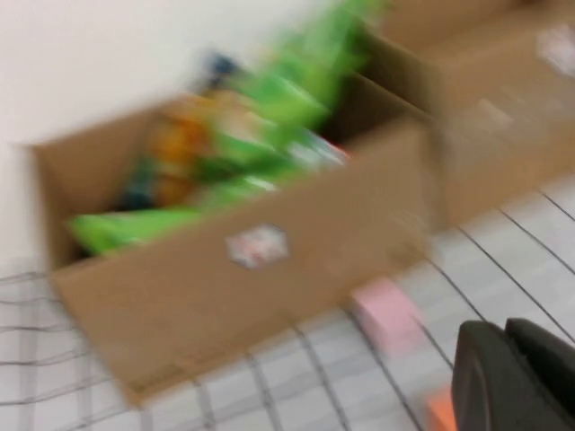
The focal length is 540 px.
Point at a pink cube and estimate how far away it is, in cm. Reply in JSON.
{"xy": [388, 314], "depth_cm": 44.3}
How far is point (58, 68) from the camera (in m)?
0.522
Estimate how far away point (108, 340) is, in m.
0.390
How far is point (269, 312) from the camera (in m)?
0.447
